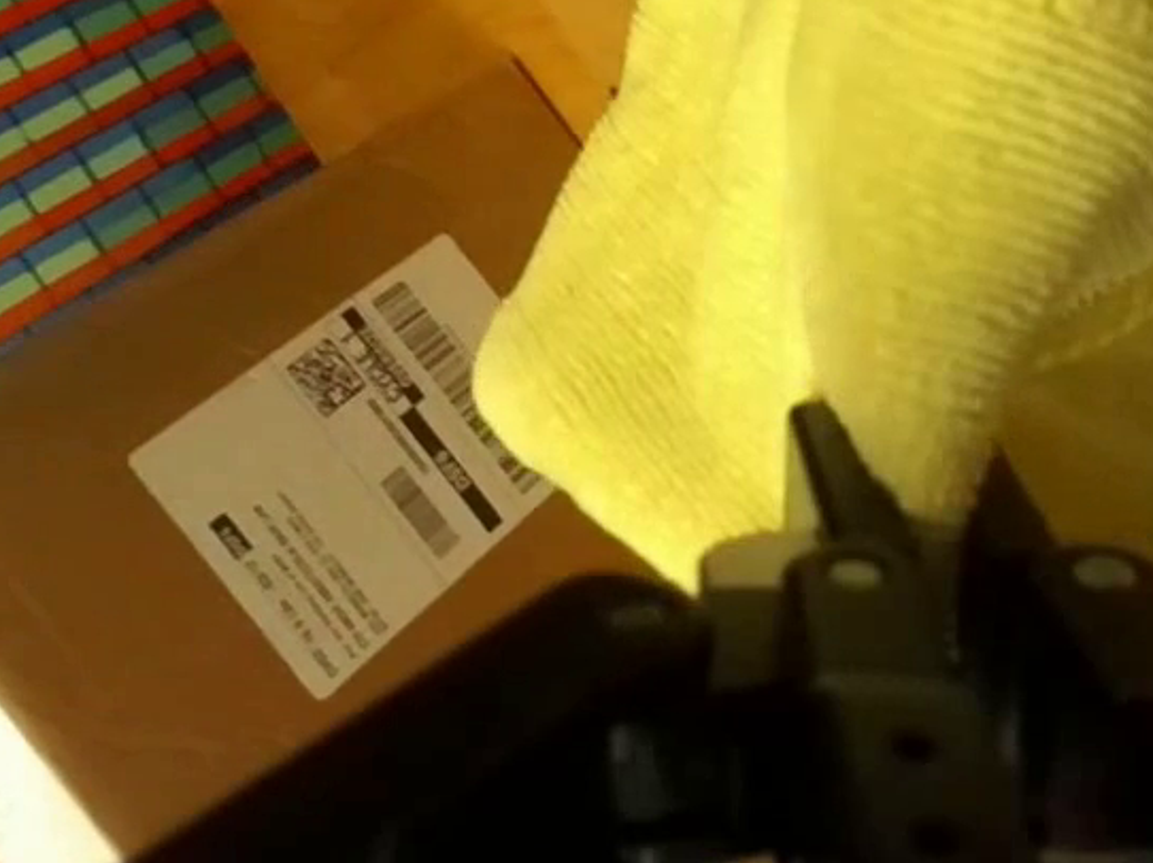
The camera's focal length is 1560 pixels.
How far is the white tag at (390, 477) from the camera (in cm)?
54.2
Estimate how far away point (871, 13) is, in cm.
15.7
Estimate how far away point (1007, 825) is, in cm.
9.0
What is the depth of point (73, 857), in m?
0.57
